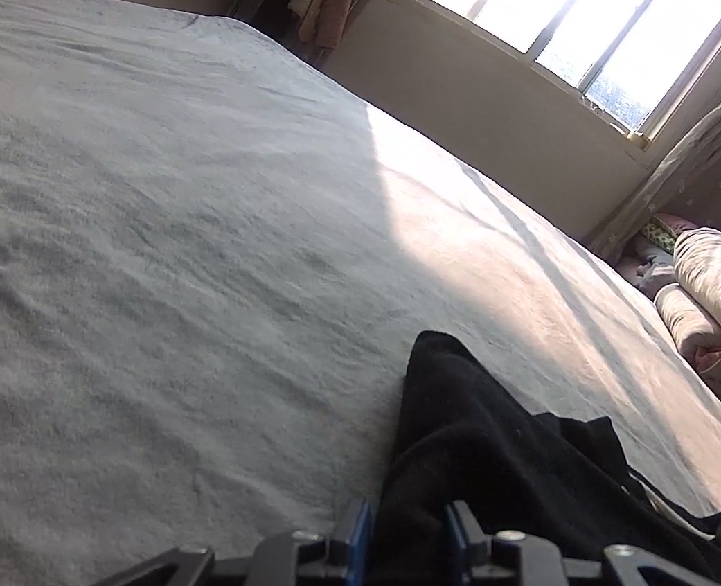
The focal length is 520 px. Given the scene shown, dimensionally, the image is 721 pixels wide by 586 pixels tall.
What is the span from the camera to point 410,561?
128 millimetres

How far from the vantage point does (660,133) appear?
2069 millimetres

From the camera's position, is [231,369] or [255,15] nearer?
[231,369]

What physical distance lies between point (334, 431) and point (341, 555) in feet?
0.289

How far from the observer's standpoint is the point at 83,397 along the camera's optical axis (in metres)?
0.134

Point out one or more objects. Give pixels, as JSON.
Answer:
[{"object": "bright window", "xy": [578, 2]}]

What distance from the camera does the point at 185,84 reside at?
0.528 m

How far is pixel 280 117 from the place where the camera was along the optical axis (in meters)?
0.612

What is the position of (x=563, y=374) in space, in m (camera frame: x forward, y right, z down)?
(0.380, 0.158, 0.060)

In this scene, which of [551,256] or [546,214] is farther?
[546,214]

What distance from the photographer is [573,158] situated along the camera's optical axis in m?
2.229

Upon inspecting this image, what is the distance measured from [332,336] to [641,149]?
2.397 metres

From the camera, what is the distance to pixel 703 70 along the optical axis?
190.7 centimetres

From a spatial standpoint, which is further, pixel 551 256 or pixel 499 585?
pixel 551 256

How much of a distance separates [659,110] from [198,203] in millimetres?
2526

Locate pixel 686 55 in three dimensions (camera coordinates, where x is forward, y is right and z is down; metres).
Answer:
(2.042, 1.571, -1.296)

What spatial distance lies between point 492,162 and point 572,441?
2.236 meters

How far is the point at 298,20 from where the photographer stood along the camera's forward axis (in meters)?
2.113
